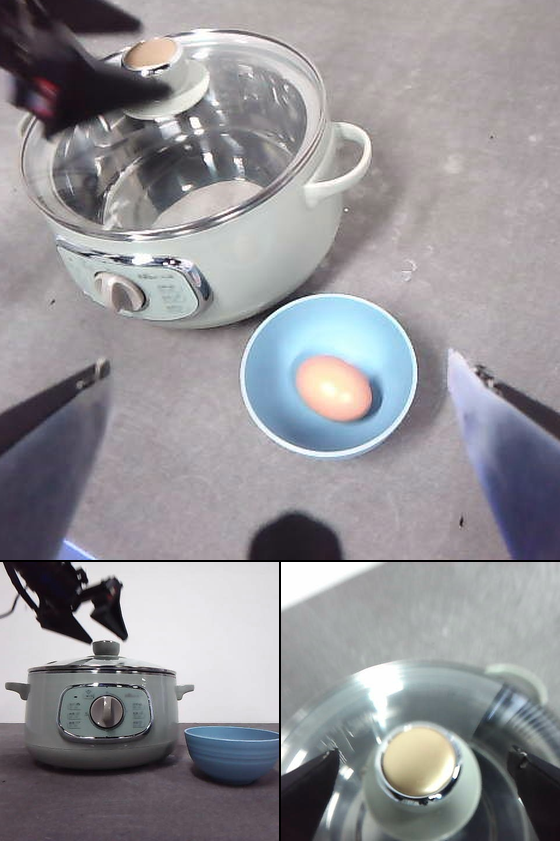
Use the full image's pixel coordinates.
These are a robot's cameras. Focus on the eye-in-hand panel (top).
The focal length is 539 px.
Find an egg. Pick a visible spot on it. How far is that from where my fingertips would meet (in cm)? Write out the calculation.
Where the fingertips would meet: pixel (286, 375), depth ~ 13.4 cm
Egg: pixel (333, 389), depth ~ 37.8 cm
Forward = object depth - fingertip depth = 37.8 - 13.4 = 24.4 cm
Right of the fingertips ~ 3.3 cm
Down from the fingertips ~ 5.7 cm
Straight-line distance = sqrt(forward**2 + right**2 + down**2) = sqrt(24.4**2 + 3.3**2 + 5.7**2) = 25.3 cm
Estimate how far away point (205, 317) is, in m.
0.417
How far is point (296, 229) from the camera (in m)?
0.395
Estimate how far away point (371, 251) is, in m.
0.488
